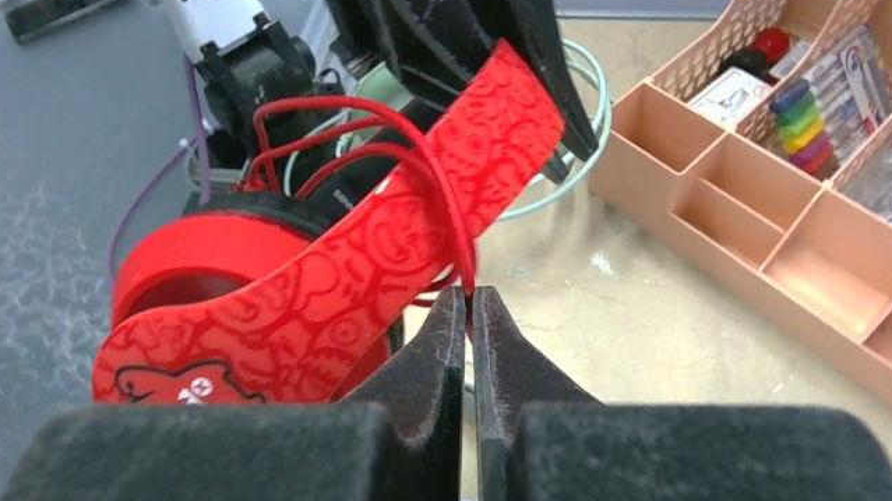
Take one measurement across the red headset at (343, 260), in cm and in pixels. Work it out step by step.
Actual size ~ 14.5 cm
Edges: (93, 397), (556, 144)
Size in the image = sqrt((556 - 93)**2 + (397 - 144)**2) = 528 px
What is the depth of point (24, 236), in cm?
56.6
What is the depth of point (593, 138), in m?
0.24
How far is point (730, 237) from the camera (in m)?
0.48
